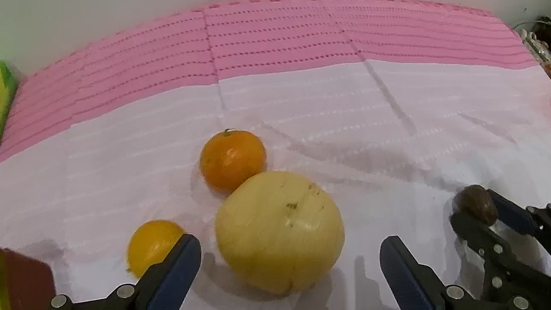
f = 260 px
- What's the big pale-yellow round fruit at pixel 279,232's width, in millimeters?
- 59 millimeters
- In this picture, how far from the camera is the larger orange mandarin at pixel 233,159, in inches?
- 5.4 inches
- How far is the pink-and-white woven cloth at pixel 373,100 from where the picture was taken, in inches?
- 8.2 inches
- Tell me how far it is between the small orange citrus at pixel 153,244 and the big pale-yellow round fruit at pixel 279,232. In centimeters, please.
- 6.5 centimeters
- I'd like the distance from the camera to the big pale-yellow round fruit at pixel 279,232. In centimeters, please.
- 10.7 centimeters
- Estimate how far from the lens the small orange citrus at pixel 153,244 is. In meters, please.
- 0.113 meters
